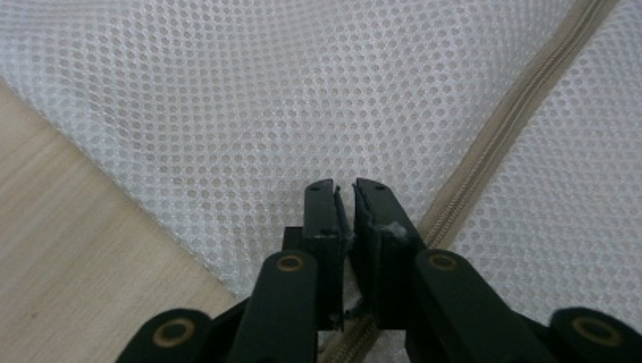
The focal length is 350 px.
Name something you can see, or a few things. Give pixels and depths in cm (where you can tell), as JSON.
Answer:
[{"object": "zipper", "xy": [506, 127], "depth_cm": 12.1}, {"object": "mesh", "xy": [298, 81]}]

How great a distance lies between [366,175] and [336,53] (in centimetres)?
4.7

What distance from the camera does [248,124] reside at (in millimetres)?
111

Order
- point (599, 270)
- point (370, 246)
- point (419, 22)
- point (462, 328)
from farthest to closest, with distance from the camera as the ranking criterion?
point (419, 22)
point (599, 270)
point (370, 246)
point (462, 328)

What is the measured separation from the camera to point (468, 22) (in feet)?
0.41

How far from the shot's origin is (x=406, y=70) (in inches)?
4.76

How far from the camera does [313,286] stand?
6.2 centimetres

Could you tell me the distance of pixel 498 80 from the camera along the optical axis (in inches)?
4.91

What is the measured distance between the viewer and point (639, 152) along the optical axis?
117mm

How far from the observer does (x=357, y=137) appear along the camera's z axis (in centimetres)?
11.5

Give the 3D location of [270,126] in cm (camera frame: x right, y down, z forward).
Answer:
(-1.7, -1.8, 11.2)

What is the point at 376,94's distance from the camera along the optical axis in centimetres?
12.0

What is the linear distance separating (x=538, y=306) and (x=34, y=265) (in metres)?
0.16

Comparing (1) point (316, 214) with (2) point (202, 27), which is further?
(2) point (202, 27)

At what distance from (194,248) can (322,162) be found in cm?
4.6

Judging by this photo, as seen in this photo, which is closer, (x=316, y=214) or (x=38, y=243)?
(x=316, y=214)

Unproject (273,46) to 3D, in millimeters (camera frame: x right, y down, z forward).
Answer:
(-17, -49, 125)

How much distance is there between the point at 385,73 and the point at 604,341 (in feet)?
0.31
